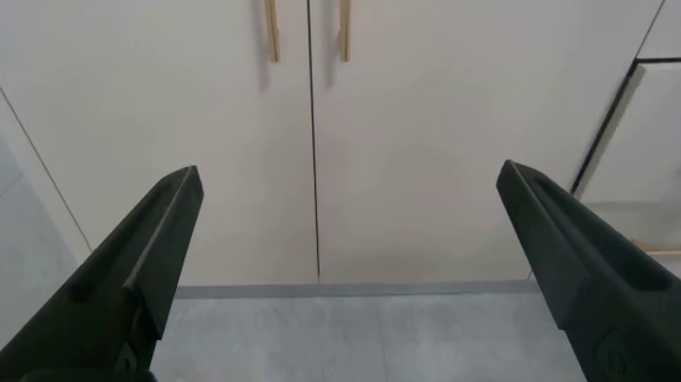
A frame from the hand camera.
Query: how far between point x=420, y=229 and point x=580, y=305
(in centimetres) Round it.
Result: 59
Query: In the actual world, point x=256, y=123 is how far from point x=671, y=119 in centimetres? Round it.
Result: 55
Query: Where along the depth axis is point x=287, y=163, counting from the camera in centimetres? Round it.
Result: 58
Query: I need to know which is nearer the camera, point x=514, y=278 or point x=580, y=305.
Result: point x=580, y=305
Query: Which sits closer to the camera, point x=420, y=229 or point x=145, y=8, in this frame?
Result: point x=145, y=8
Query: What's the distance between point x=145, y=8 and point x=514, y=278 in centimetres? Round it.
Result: 73
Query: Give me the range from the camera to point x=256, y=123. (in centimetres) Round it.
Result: 53
